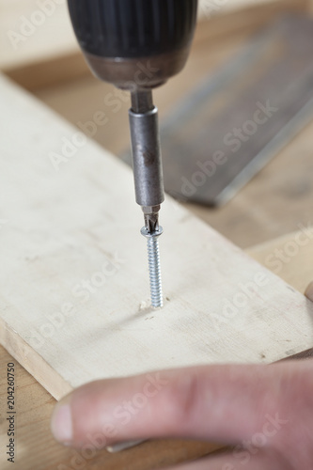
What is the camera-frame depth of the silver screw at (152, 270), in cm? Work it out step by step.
Edge pixels: (157, 226), (158, 307)
Real size parallel to the image plane ≈ 3.0 cm
Size in the image = sqrt((158 - 157)^2 + (307 - 226)^2) = 81 px
Focal length ≈ 1300 px
Depth = focal length * real size / size in the image = 1300 * 3.0 / 81 = 48.1 cm
